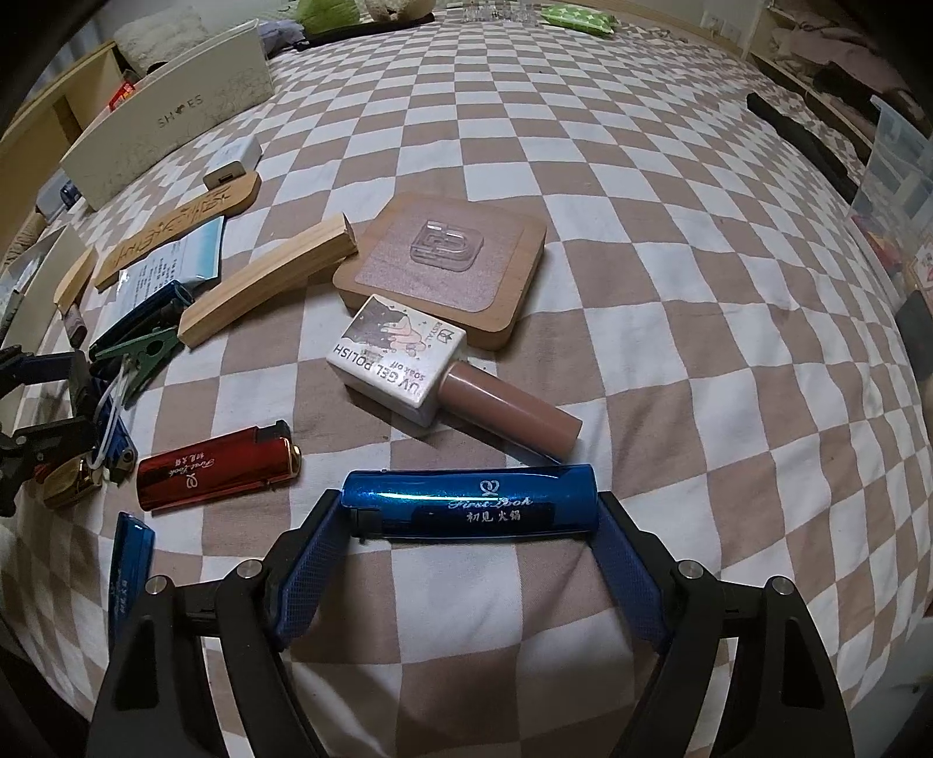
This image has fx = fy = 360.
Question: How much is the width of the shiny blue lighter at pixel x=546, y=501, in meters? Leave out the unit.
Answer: 0.021

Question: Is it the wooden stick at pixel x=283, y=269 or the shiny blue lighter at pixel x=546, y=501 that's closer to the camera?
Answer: shiny blue lighter

